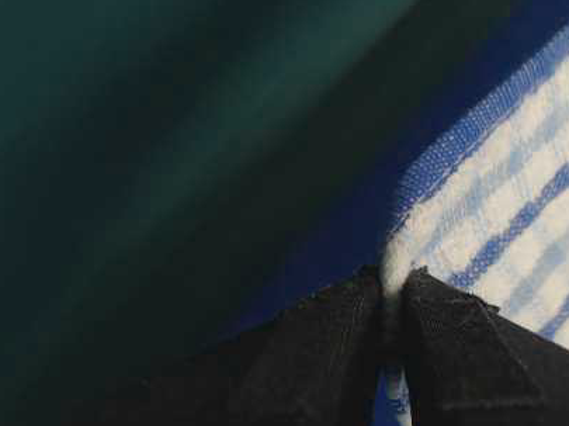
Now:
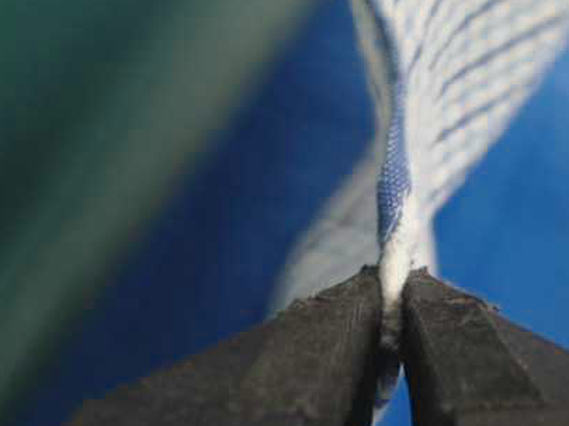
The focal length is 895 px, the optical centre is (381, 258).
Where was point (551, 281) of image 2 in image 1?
out of view
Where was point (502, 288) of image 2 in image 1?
out of view
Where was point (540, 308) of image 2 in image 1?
out of view
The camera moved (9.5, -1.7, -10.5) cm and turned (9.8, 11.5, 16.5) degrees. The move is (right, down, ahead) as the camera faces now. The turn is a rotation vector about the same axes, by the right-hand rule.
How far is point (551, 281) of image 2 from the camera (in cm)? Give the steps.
Same point in image 1: out of view, so can't triangulate
Estimated depth ≈ 36.6 cm
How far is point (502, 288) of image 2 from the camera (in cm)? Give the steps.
Same point in image 1: out of view, so can't triangulate
Estimated depth ≈ 36.8 cm
